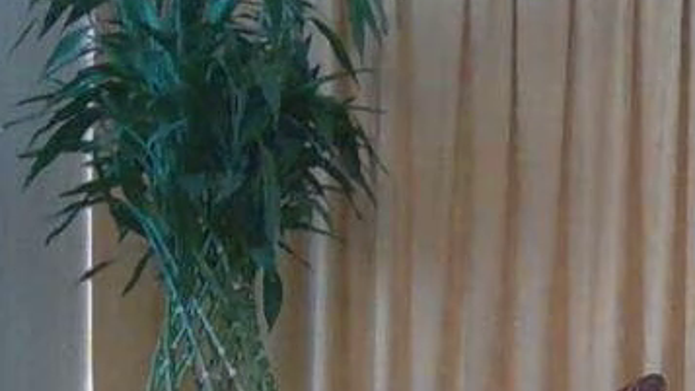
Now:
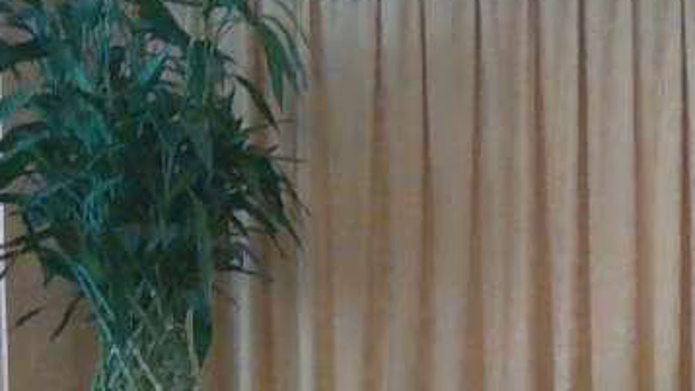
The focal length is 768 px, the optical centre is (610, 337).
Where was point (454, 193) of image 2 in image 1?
[542, 157]
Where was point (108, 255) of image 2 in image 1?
[174, 207]
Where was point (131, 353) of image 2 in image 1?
[196, 312]
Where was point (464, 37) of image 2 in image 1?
out of view
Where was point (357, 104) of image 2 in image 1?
[443, 60]
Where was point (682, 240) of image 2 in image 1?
out of view
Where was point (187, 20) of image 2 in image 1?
out of view
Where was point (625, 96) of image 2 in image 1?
out of view
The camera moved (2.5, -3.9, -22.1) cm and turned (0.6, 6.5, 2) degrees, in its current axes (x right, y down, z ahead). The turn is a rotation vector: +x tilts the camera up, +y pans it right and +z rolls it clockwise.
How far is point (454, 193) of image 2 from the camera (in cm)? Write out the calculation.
Match in image 1: (542, 157)
Lens distortion: small
Corrected for the turn = (542, 157) rotated by (-0.6, -6.5, -2) degrees = (447, 167)
Parallax in y = 167 − 193 = -26 px
Pixels from centre = 167 − 337 = -170 px
Depth = (focal length × move down − pixels from centre × move ahead) ÷ parallax = (768 × (-3.9) − (-170) × (-22.1)) ÷ (-26) = (-2995.2 − 3757) ÷ (-26) = -6752.2 ÷ (-26) = 259.7 cm
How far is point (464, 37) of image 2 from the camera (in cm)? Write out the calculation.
Match in image 1: out of view, so can't triangulate
Depth ≈ 254.2 cm
